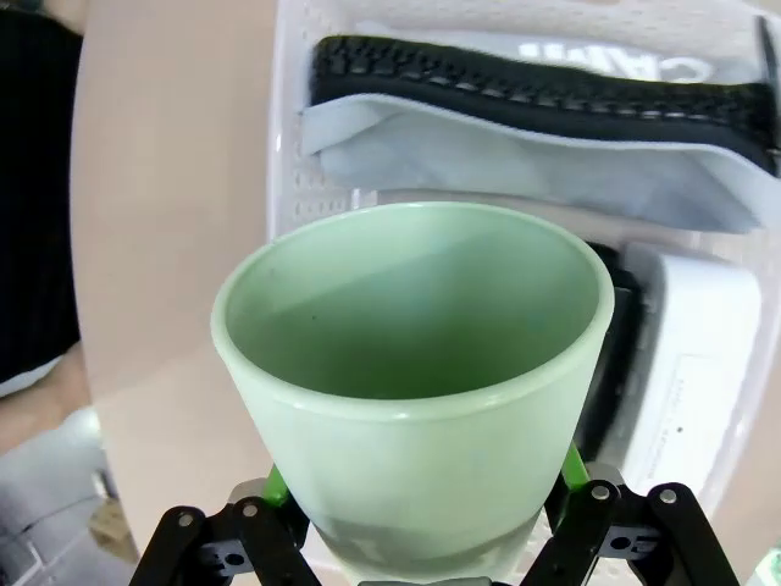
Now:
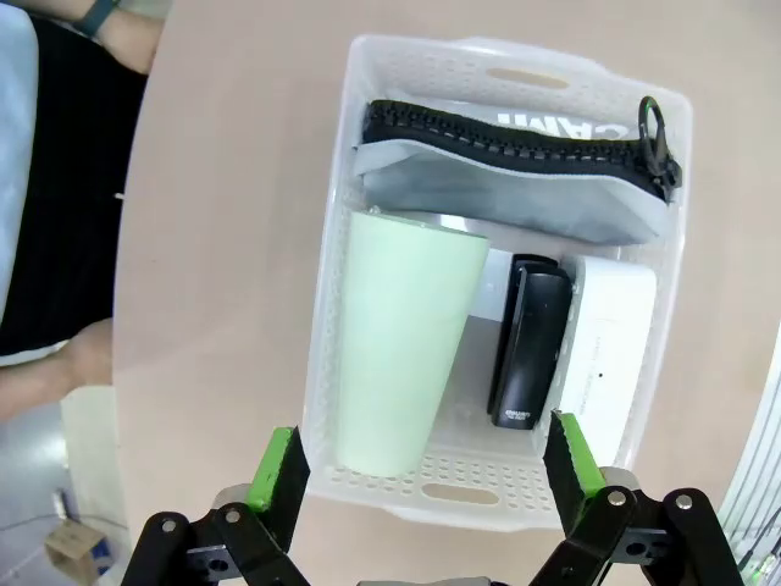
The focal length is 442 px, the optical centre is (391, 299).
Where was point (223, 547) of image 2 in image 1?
on the gripper
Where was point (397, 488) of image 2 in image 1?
hidden
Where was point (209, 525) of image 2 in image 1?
on the gripper
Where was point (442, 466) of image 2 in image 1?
hidden
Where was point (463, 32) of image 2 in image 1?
out of view
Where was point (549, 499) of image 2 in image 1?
hidden
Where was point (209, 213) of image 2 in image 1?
[163, 212]
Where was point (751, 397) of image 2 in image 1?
out of view
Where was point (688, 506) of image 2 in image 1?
on the gripper
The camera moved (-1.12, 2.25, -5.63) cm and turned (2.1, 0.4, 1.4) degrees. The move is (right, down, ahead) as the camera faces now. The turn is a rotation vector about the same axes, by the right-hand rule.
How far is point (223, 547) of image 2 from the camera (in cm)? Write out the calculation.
Same point in image 1: it moves with the camera, so can't triangulate
Estimated depth ≈ 9.1 cm
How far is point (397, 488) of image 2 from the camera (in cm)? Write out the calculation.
Same point in image 1: hidden, so can't triangulate
Estimated depth ≈ 26.4 cm
